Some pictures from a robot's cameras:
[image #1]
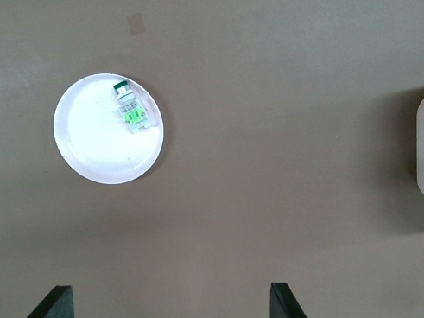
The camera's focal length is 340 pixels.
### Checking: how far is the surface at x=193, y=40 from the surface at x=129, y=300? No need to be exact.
Roughly 495mm

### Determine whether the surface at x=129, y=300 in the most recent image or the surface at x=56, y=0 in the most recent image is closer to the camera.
The surface at x=56, y=0 in the most recent image

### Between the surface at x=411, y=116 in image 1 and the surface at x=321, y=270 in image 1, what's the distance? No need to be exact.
Roughly 313mm

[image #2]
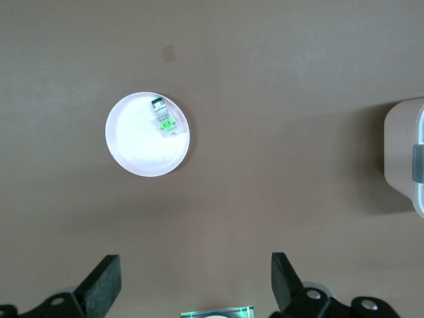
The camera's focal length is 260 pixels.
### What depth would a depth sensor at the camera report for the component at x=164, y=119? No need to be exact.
Roughly 534mm

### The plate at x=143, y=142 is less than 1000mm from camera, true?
Yes

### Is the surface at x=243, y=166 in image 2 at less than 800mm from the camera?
Yes

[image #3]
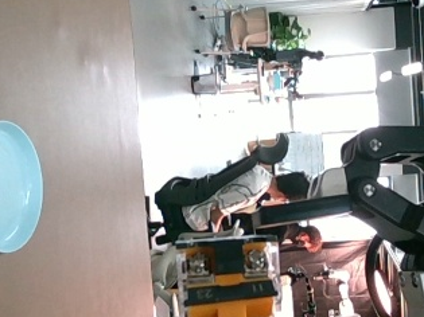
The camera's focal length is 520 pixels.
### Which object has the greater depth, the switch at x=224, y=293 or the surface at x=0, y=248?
The surface at x=0, y=248

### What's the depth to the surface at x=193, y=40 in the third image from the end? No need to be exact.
Roughly 540mm

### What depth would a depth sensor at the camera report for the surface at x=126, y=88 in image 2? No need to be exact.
Roughly 552mm

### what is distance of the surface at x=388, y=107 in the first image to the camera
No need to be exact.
Roughly 570mm

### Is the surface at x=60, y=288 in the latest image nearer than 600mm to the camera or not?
No

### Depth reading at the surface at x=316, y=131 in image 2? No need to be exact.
Roughly 562mm

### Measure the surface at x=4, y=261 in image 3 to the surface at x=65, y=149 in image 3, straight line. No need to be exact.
Roughly 275mm

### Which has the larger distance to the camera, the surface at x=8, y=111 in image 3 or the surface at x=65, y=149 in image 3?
The surface at x=65, y=149 in image 3

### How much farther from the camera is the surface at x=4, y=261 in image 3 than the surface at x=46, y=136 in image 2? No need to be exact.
204mm

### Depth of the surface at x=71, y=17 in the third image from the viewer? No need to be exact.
Roughly 1066mm

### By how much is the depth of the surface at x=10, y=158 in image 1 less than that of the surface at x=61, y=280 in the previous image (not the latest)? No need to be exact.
91mm

